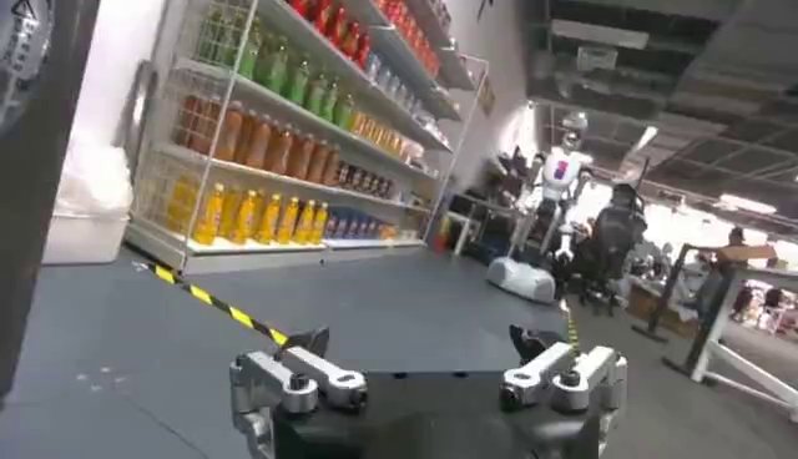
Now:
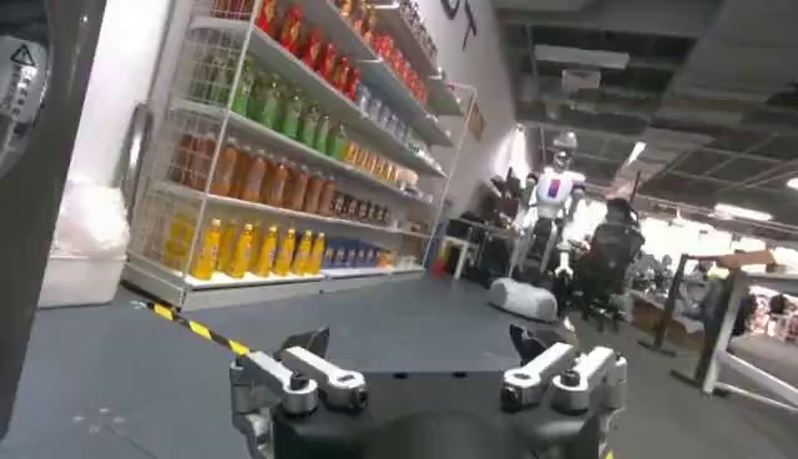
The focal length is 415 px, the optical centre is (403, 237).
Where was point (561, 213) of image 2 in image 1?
[566, 195]
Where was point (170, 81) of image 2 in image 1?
[175, 40]
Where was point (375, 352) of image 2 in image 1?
[374, 328]
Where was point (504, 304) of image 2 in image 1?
[502, 284]
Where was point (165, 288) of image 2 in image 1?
[166, 251]
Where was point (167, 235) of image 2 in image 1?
[170, 197]
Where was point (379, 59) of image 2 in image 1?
[391, 26]
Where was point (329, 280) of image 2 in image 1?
[331, 250]
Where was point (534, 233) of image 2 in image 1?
[537, 214]
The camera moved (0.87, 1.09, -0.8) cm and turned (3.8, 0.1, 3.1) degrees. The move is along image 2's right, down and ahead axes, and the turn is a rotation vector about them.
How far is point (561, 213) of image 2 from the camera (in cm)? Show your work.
In image 1: (566, 195)
Lens distortion: small
With the camera's turn undone = (566, 195) rotated by (-3.8, -0.1, -3.1) degrees = (563, 214)
Shift in x = 563 - 561 = 2 px, too small to triangulate
Depth ~ 380.3 cm
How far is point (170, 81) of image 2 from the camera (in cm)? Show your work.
In image 1: (175, 40)
Lens distortion: small
With the camera's turn undone = (175, 40) rotated by (-3.8, -0.1, -3.1) degrees = (171, 85)
Shift in y = 85 - 81 = 4 px, too small to triangulate
Depth ~ 148.4 cm
